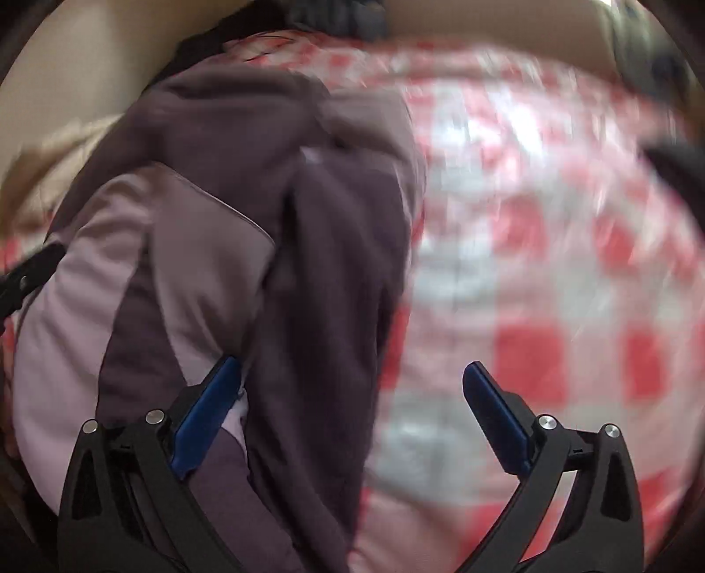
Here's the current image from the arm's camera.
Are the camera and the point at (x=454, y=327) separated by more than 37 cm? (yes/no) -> No.
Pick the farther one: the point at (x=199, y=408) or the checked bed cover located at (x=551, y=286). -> The checked bed cover located at (x=551, y=286).
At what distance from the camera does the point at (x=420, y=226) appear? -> About 21.6 cm.
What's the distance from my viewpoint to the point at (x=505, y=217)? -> About 20.8 cm.
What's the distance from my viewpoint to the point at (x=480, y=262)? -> About 18.8 cm.
